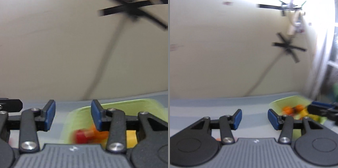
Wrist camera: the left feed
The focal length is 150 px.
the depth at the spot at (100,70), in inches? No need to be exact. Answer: 17 inches
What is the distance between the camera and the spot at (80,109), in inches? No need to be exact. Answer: 12 inches
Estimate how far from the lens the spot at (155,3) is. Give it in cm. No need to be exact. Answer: 32 centimeters
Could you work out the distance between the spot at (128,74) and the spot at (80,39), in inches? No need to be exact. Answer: 7 inches
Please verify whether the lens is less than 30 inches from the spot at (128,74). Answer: yes
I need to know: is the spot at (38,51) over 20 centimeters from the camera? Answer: yes
